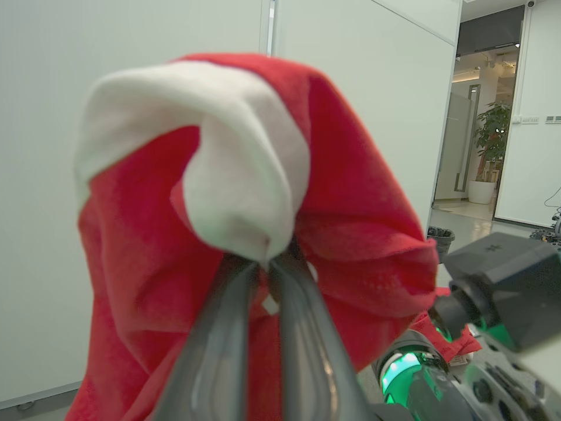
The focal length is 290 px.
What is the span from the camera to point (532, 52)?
3.275 meters

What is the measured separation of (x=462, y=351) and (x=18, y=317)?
84.3cm

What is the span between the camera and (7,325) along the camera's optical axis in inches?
21.66

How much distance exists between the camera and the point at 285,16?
0.812 m

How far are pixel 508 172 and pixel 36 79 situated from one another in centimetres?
445.6

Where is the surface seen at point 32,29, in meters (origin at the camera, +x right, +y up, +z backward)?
(-0.477, 0.350, -0.478)

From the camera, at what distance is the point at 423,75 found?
4.148ft

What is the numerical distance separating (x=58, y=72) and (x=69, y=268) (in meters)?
0.423

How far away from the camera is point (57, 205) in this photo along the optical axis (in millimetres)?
568

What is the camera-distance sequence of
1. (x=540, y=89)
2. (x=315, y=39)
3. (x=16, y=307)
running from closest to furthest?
(x=16, y=307), (x=315, y=39), (x=540, y=89)

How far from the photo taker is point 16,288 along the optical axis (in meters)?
0.548

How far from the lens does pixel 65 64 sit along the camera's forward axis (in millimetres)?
523

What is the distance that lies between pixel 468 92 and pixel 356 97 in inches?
162.01

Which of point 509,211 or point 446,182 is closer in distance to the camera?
point 509,211

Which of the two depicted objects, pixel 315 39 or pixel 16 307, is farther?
pixel 315 39

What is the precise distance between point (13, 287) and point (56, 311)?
4.12 inches

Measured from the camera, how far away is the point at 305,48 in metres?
0.875

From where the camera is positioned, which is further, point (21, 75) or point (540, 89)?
point (540, 89)

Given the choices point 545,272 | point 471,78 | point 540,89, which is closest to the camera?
point 545,272

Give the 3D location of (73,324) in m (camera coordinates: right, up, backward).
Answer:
(-0.488, -0.270, -0.631)

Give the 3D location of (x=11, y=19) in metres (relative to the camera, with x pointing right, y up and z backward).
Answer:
(-0.502, 0.359, -0.456)

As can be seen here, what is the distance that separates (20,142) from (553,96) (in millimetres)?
4511

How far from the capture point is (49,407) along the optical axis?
2.140 feet
